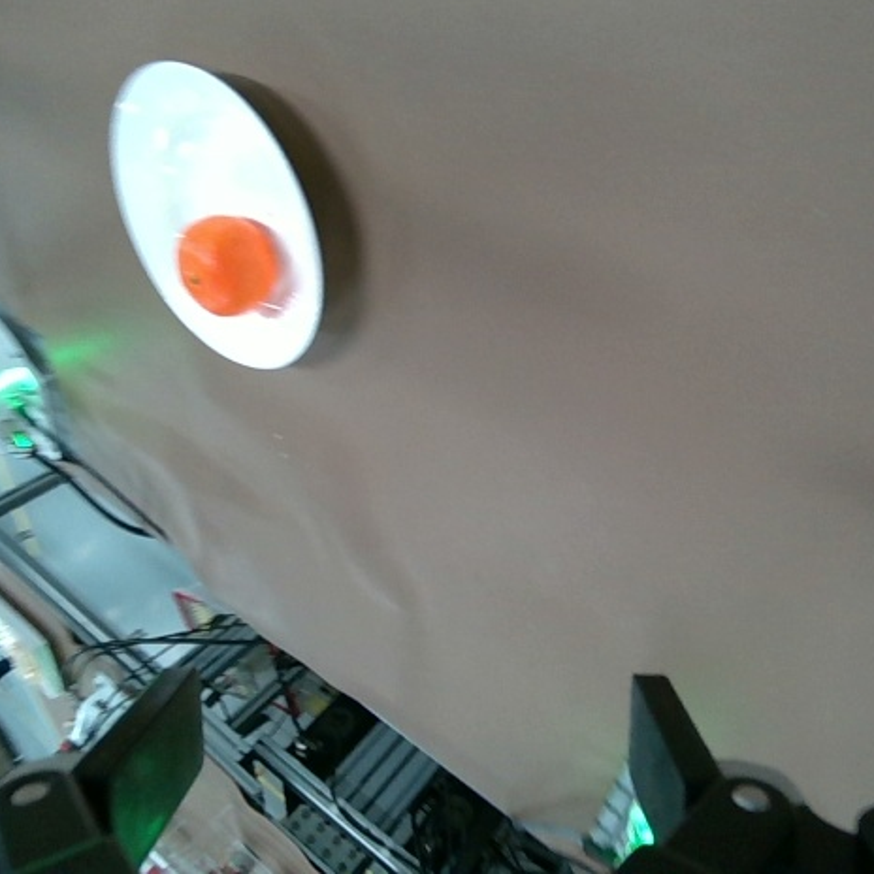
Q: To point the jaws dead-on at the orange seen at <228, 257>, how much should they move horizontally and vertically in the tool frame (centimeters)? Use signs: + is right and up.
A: (-15.7, 13.7)
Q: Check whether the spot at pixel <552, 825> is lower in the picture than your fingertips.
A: yes
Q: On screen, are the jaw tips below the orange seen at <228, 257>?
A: yes
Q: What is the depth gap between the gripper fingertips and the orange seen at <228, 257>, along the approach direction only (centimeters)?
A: 37.4
